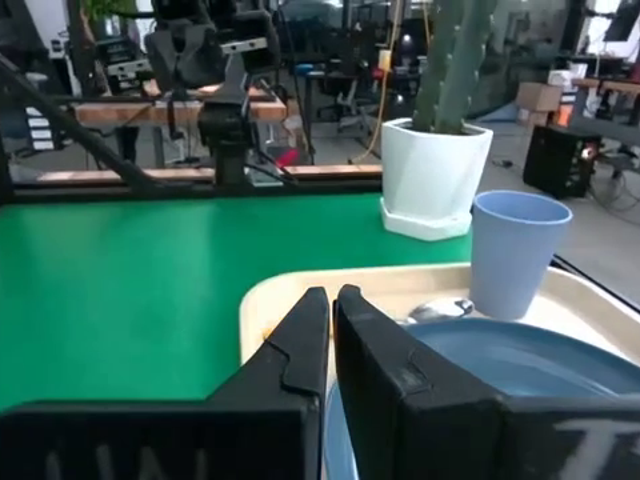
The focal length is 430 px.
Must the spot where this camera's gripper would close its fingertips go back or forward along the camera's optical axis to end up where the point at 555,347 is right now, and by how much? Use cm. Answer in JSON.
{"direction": "forward", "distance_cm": 23.1}

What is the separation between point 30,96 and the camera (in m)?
0.595

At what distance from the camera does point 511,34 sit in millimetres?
4419

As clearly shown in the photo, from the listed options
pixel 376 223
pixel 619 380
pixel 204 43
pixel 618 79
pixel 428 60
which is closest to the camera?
pixel 619 380

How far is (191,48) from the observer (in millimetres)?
404

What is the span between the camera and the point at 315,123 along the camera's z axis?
4106 mm

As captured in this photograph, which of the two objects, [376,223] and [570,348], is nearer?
[570,348]

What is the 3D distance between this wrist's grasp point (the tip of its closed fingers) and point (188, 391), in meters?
0.255

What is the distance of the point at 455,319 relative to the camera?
35.8cm

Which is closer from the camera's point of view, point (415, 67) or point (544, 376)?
point (544, 376)

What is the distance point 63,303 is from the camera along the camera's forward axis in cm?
41.0

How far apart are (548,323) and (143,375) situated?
14.44 inches

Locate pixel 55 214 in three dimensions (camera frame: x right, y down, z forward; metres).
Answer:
(-0.384, -0.038, 0.607)

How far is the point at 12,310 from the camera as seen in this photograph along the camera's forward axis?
0.397 m

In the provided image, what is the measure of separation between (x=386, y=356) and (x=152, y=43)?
429 mm

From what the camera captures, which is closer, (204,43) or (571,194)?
(204,43)

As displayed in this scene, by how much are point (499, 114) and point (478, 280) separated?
15.938 ft

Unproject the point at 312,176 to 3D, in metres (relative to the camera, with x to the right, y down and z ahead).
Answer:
(-0.014, -0.111, 0.758)

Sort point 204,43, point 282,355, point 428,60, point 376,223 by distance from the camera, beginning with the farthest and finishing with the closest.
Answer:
point 376,223 → point 428,60 → point 204,43 → point 282,355

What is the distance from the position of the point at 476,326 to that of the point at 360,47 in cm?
342.0

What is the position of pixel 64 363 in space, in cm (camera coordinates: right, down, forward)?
(-20.6, 10.0, 33.8)

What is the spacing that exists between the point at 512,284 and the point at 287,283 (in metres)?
0.207

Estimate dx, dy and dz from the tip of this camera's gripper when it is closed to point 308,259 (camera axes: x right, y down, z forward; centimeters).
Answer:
(-1.9, 0.5, 40.6)

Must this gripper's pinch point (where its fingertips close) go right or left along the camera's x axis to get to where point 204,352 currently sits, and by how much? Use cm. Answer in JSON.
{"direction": "left", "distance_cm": 10.3}

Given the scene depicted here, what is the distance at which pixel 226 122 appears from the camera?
643mm

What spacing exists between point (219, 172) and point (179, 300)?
1.024 ft

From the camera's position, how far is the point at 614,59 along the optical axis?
3108 millimetres
